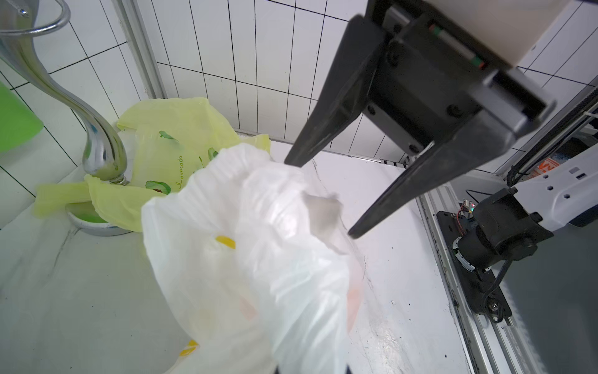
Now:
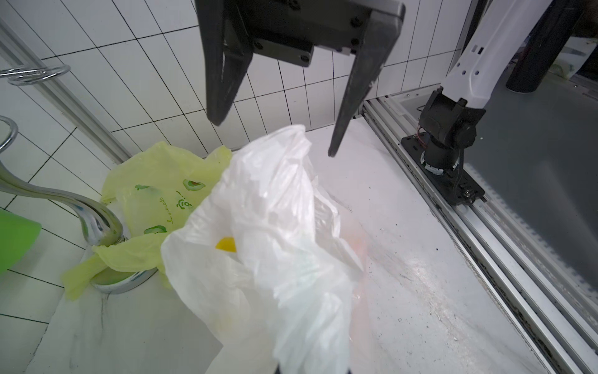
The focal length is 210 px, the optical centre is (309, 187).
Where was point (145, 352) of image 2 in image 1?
[87, 320]
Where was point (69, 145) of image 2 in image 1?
[111, 55]
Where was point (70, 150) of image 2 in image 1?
[110, 61]
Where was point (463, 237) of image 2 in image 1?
[475, 353]
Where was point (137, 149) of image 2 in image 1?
[175, 91]
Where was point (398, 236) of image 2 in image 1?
[407, 319]
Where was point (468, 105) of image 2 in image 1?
[541, 223]
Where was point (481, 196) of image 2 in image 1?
[506, 317]
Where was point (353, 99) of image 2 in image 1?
moved
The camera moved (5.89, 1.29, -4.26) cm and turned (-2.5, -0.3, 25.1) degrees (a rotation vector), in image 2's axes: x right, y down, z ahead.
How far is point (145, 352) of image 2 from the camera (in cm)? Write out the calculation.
In image 1: (87, 320)
Lens distortion: small, but non-square pixels can throw off triangulation
Depth: about 30.1 cm
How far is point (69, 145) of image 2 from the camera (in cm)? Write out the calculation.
In image 1: (111, 55)
Lens distortion: small, but non-square pixels can throw off triangulation
Depth: about 46.0 cm
